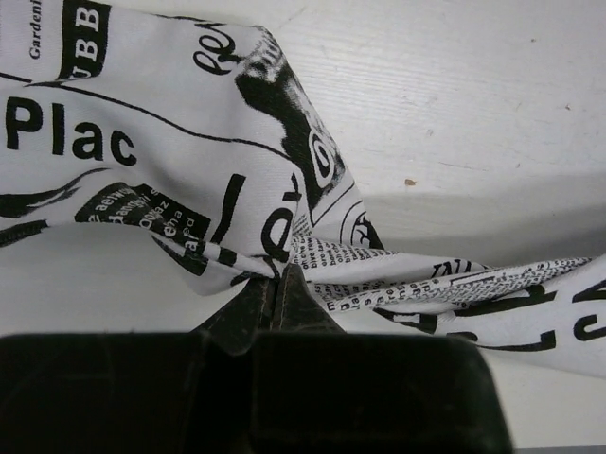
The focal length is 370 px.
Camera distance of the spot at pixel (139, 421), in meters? Around 0.030 meters.
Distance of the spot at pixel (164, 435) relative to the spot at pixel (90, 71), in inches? Around 7.3 inches.
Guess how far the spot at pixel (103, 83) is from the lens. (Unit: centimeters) Around 17.1 centimeters.
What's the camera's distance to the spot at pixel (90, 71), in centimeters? Around 17.0 centimeters.
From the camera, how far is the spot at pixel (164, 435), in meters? Around 0.033 meters.
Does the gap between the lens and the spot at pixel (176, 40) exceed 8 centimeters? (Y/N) Y.
